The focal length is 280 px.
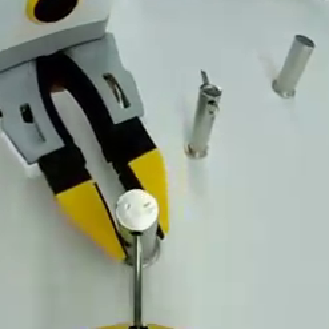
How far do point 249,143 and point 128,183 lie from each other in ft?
0.39

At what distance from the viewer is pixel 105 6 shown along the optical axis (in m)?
0.13

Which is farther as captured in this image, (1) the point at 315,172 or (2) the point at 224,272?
(1) the point at 315,172

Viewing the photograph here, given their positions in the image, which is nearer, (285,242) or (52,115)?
(52,115)

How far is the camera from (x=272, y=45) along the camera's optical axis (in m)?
0.31

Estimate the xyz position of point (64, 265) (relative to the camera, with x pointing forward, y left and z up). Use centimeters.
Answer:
(16.5, 6.4, -6.4)

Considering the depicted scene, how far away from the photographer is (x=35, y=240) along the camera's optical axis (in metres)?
0.17

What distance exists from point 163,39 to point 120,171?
0.677 feet

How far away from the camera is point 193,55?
0.28 m

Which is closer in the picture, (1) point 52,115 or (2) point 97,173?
(1) point 52,115

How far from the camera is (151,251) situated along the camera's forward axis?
158 mm

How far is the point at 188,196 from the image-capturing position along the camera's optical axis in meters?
0.20

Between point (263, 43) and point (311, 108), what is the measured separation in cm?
11.0

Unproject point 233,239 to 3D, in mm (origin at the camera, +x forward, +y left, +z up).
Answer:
(181, -47, -49)

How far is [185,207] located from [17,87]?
131mm

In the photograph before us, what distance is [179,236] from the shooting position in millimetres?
180

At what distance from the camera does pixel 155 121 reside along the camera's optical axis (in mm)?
231
